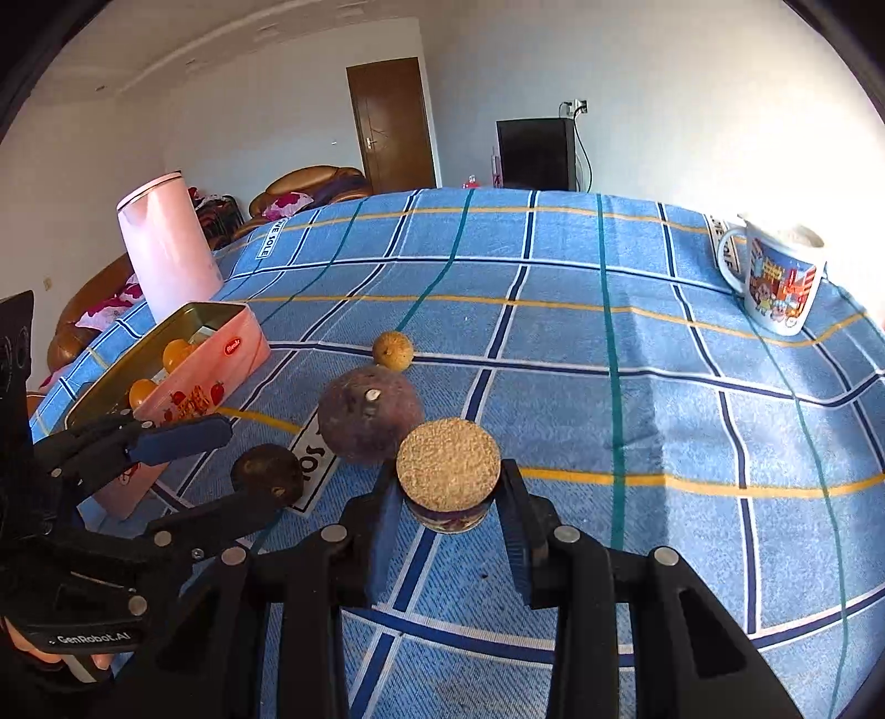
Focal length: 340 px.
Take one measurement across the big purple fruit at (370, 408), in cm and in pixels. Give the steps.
Real size ≈ 4.8 cm
Endpoints: (333, 453), (400, 372)
Apparent size = √((400 - 333)² + (453 - 372)²) = 105 px
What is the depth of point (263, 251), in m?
0.446
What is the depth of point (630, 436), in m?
0.152
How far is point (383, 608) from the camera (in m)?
0.111
